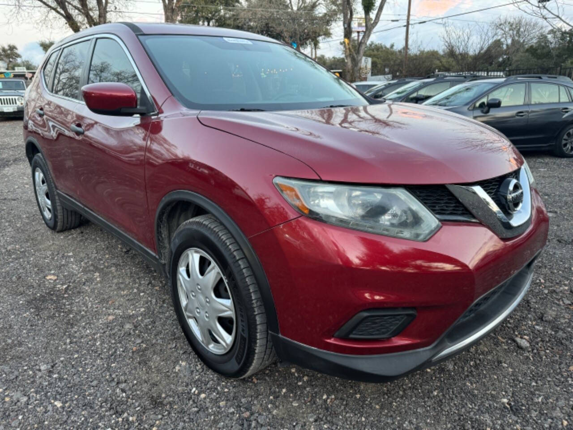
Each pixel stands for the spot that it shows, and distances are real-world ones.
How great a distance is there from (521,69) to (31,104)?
24.4m

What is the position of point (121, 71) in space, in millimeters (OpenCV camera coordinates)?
(-1005, -869, 2561)

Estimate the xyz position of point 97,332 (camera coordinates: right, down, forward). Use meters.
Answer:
(-1.11, 0.69, 2.46)

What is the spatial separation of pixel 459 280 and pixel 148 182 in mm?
1532

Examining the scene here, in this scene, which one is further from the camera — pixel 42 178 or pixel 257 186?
pixel 42 178

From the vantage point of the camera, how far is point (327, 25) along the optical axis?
3756 cm

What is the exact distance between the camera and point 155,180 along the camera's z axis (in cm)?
210

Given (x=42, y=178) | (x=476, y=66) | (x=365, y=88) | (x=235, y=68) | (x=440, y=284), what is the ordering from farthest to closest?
(x=476, y=66), (x=365, y=88), (x=42, y=178), (x=235, y=68), (x=440, y=284)

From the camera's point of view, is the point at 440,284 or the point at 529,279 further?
the point at 529,279

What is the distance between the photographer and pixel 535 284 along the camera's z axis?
288 cm

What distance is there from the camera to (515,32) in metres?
33.3

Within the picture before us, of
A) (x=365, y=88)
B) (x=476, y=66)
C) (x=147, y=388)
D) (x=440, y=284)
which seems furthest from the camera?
(x=476, y=66)

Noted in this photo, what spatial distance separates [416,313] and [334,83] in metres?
2.00

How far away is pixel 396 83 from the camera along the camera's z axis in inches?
530

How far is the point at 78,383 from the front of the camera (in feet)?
6.73

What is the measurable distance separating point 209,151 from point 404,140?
81 centimetres

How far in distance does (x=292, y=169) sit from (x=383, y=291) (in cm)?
54

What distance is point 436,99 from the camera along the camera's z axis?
8164mm

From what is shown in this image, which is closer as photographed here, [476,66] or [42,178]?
[42,178]

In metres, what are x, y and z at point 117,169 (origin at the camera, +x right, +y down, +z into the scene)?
(-0.98, -0.26, 2.45)

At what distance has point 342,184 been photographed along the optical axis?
150 cm

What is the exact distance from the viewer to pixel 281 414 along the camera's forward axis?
6.06 ft

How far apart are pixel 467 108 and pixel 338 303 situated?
699 centimetres
